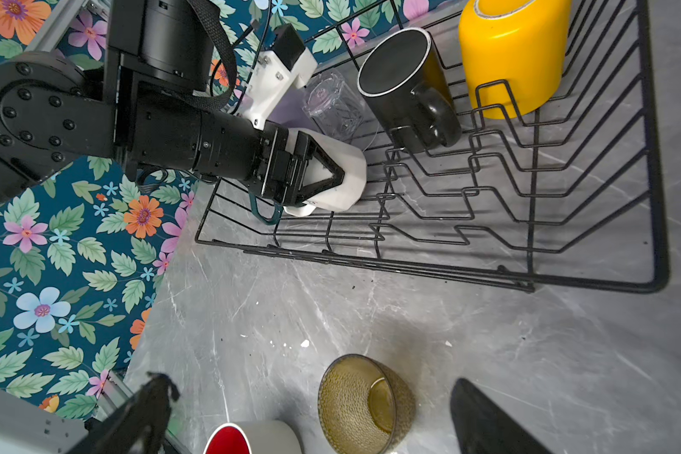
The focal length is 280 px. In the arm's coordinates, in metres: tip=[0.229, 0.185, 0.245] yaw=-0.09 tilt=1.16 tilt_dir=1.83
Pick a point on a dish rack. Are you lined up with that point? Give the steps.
Dish rack: at (525, 208)
Going straight down, the gripper lands at: (470, 411)
Error right in the image ≈ 0.098 m
Error up in the image ≈ 0.157 m
Image right, in the arm's axes = (cos(yaw), sin(yaw)) = (cos(-0.09), sin(-0.09)) = (0.996, -0.090)
Image up, in the arm's axes = (-sin(yaw), cos(yaw)) = (0.090, 0.996)
Move = error right × image right + error up × image up = 0.098 × (0.996, -0.090) + 0.157 × (0.090, 0.996) = (0.112, 0.148) m
New position = tip + move = (0.229, 0.185) + (0.112, 0.148) = (0.341, 0.333) m
Length of the move = √(0.112² + 0.148²) = 0.186 m
Lined up (within 0.02 m)? 0.186 ≥ 0.02, so no
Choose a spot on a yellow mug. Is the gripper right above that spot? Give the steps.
Yellow mug: at (514, 23)
Going straight down, the gripper lands at: (470, 411)
Error right in the image ≈ 0.132 m
Error up in the image ≈ 0.241 m
Image right, in the arm's axes = (cos(yaw), sin(yaw)) = (cos(-0.09), sin(-0.09)) = (0.996, -0.090)
Image up, in the arm's axes = (-sin(yaw), cos(yaw)) = (0.090, 0.996)
Move = error right × image right + error up × image up = 0.132 × (0.996, -0.090) + 0.241 × (0.090, 0.996) = (0.153, 0.228) m
New position = tip + move = (0.229, 0.185) + (0.153, 0.228) = (0.382, 0.413) m
Length of the move = √(0.153² + 0.228²) = 0.275 m
Lined up (within 0.02 m)? 0.275 ≥ 0.02, so no
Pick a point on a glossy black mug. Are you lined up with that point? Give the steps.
Glossy black mug: at (401, 77)
Going straight down, the gripper lands at: (470, 411)
Error right in the image ≈ 0.044 m (measured in the arm's xy plane; from this camera angle, the point appears left of the landing spot)
Error up in the image ≈ 0.256 m
Image right, in the arm's axes = (cos(yaw), sin(yaw)) = (cos(-0.09), sin(-0.09)) = (0.996, -0.090)
Image up, in the arm's axes = (-sin(yaw), cos(yaw)) = (0.090, 0.996)
Move = error right × image right + error up × image up = 0.044 × (0.996, -0.090) + 0.256 × (0.090, 0.996) = (0.067, 0.251) m
New position = tip + move = (0.229, 0.185) + (0.067, 0.251) = (0.296, 0.436) m
Length of the move = √(0.067² + 0.251²) = 0.260 m
Lined up (within 0.02 m)? 0.260 ≥ 0.02, so no
